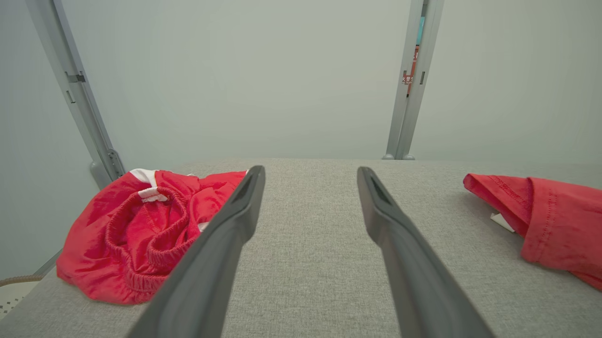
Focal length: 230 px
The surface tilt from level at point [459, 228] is 0 degrees.
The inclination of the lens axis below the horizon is 31 degrees.
